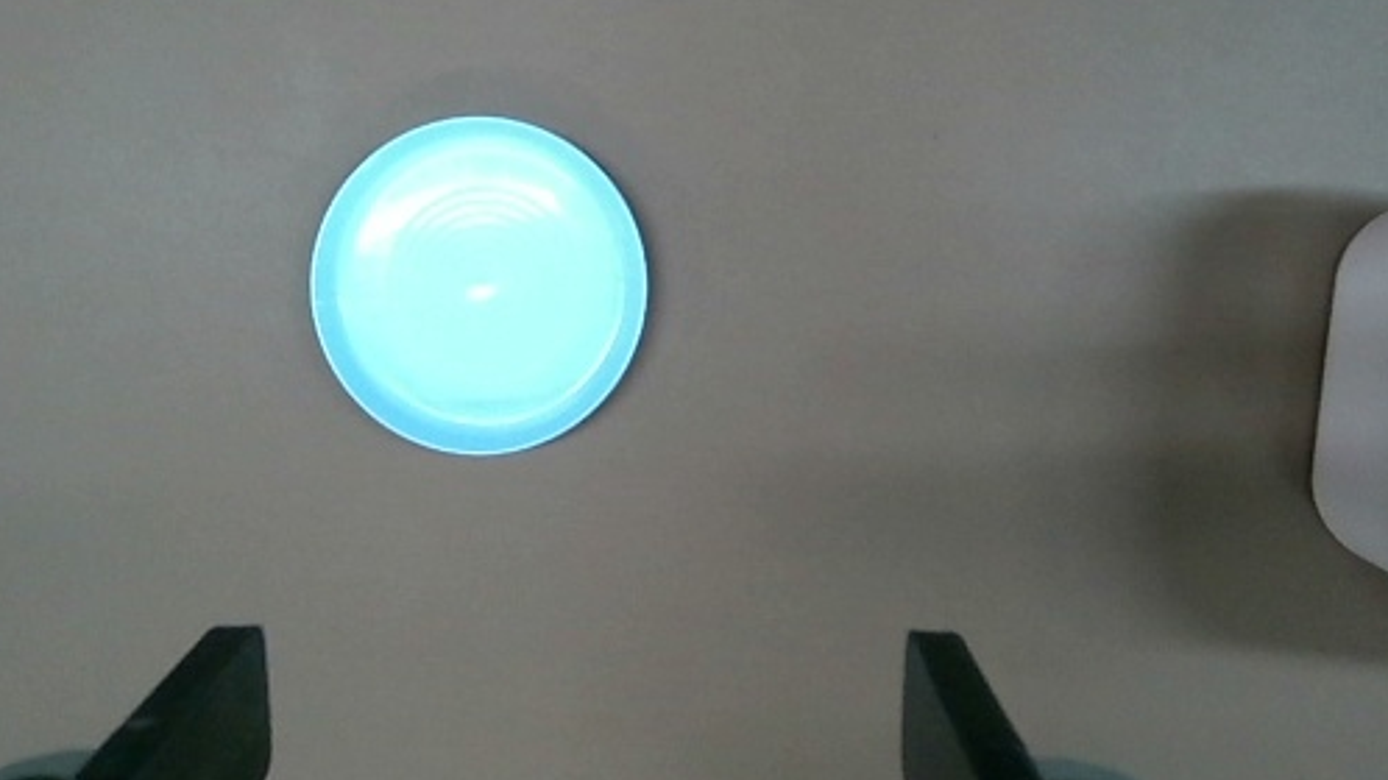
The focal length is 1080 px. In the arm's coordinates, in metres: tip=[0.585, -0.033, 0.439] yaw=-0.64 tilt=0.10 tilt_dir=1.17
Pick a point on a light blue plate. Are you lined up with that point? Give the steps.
Light blue plate: pixel (480, 279)
Where the gripper would land: (656, 405)
Error right in the image ≈ -0.097 m
Error up in the image ≈ 0.071 m
Image right, in the arm's axes = (cos(yaw), sin(yaw)) = (cos(-0.64), sin(-0.64)) = (0.802, -0.597)
Image up, in the arm's axes = (-sin(yaw), cos(yaw)) = (0.597, 0.802)
Move = error right · image right + error up · image up = -0.097 · (0.802, -0.597) + 0.071 · (0.597, 0.802) = (-0.035, 0.115) m
Goal = tip + move = (0.585, -0.033) + (-0.035, 0.115) = (0.550, 0.082) m
Distance to move = √((-0.035)² + 0.115²) = 0.120 m
Lined up (within 0.02 m)? 0.120 ≥ 0.02, so no
